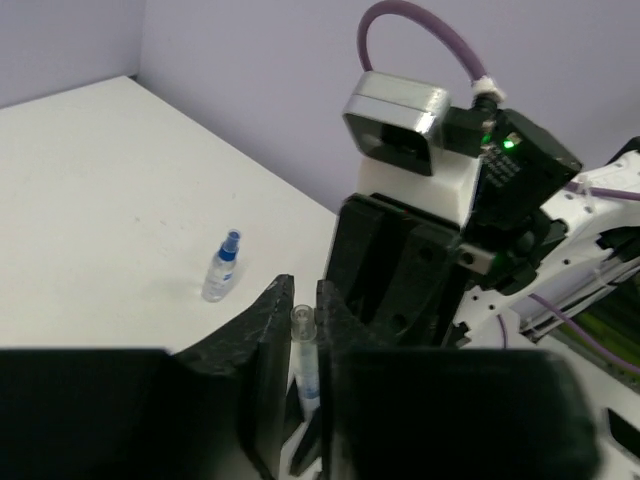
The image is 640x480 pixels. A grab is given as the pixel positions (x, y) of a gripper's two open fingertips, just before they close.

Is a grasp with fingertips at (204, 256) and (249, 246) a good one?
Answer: Yes

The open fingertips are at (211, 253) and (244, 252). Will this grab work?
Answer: Yes

